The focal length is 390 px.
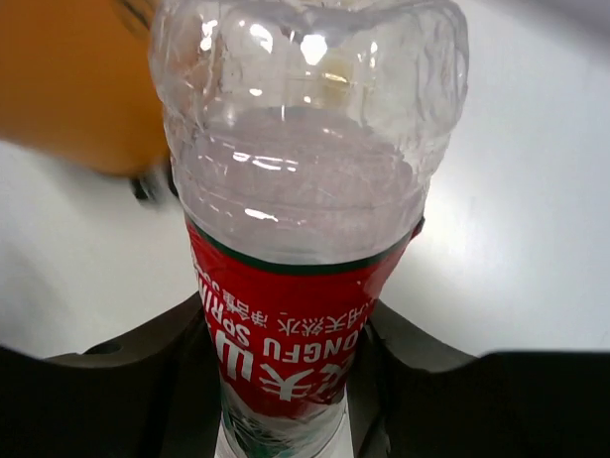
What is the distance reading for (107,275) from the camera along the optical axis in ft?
1.582

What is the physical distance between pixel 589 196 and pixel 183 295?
42.0 cm

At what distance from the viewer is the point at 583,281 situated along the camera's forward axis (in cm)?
33.4

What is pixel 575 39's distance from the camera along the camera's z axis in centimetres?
35.6

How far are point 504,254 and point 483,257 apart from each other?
0.018 metres

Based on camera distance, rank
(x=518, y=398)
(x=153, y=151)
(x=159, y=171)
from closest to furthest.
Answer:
(x=518, y=398), (x=153, y=151), (x=159, y=171)

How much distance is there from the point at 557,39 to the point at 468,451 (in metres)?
0.440

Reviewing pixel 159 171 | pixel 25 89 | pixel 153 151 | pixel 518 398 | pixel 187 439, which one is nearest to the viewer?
pixel 518 398

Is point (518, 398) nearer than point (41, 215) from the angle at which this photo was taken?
Yes

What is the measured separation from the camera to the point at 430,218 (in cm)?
37.8

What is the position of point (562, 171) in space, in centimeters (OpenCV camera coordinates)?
(23.4, -5.3, 34.8)

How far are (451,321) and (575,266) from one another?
0.384 ft

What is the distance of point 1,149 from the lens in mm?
561

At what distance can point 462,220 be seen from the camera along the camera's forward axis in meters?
0.369

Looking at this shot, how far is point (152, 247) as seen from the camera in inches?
18.41

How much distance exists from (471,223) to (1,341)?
61.3 centimetres

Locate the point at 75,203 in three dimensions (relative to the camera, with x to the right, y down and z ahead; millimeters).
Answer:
(-302, -33, 510)

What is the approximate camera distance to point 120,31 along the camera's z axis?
1.063 ft

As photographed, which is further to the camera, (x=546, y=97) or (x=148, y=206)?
(x=148, y=206)

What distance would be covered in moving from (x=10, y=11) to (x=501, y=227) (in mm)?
412

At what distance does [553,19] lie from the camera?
36.1 cm

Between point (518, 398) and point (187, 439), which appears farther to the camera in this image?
point (187, 439)

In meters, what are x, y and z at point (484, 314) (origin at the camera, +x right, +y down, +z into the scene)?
(0.166, 0.079, 0.355)
